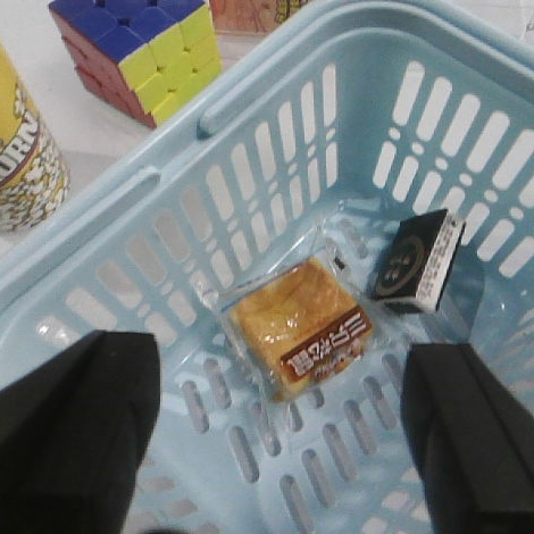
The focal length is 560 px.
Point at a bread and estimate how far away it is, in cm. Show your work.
Location: (303, 326)
Edge pixels: (256, 356), (352, 297)
Apparent span = √((352 − 256)² + (356 − 297)²) = 113 px
Real span ≈ 7.2 cm
Depth = focal length × real span ÷ apparent span = 560 × 7.2 ÷ 113 = 35.7 cm
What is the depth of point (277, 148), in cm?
33.5
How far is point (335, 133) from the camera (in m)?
0.382
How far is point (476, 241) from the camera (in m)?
0.396
